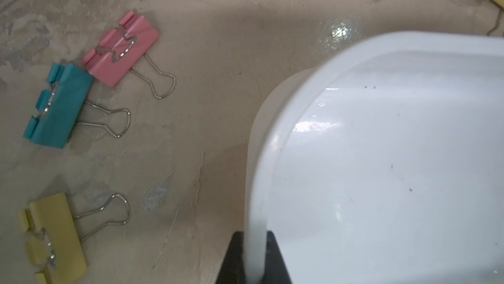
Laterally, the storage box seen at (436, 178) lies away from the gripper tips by 12.2 centimeters right.
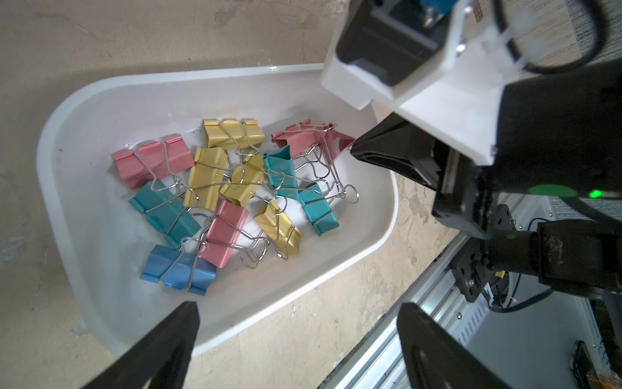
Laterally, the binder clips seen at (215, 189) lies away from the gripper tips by 7.4 centimeters left.
